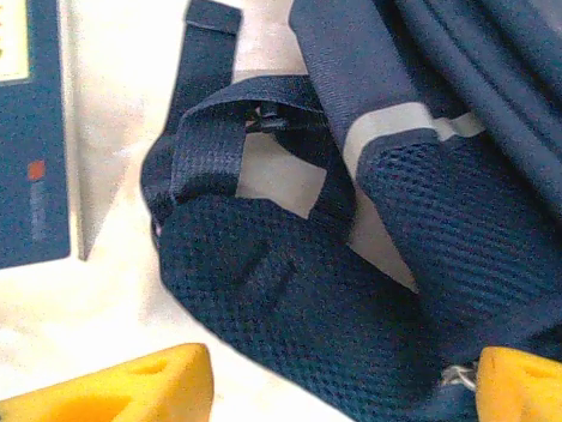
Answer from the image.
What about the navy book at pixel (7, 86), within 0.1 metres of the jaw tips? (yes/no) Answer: no
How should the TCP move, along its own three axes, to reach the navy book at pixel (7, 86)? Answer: 0.136 metres to the left; 0.030 metres up; 0.118 metres forward
